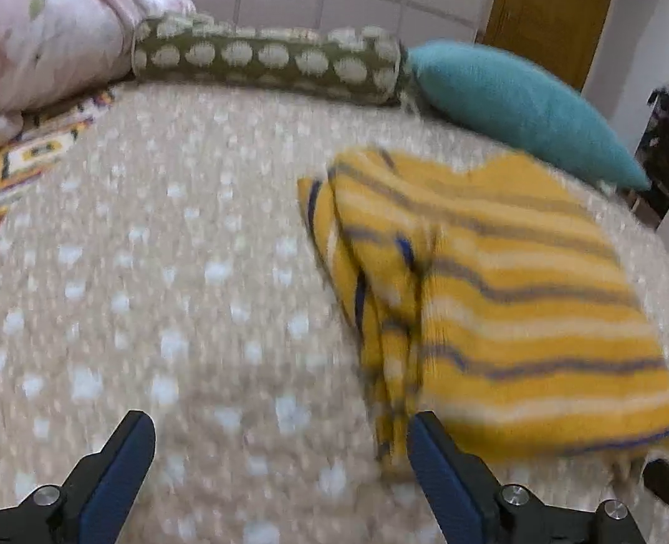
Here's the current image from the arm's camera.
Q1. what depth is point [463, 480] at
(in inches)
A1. It's roughly 3.0 in from the lens.

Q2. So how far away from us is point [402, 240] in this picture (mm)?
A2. Depth: 169 mm.

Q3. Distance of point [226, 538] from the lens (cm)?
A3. I'd estimate 10.8 cm.

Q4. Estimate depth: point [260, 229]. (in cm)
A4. Its depth is about 25.0 cm.

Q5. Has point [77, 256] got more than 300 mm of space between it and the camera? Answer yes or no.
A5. no

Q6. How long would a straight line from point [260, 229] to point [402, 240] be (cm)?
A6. 11.4 cm

